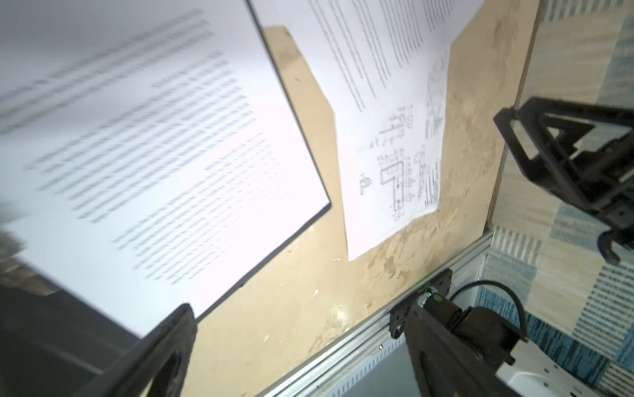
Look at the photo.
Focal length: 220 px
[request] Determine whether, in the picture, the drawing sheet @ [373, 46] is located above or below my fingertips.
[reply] above
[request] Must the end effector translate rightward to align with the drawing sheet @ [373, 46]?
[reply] yes
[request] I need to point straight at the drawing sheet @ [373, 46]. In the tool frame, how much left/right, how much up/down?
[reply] 73 mm to the right; 115 mm up
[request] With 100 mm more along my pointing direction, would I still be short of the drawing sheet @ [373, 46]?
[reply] yes
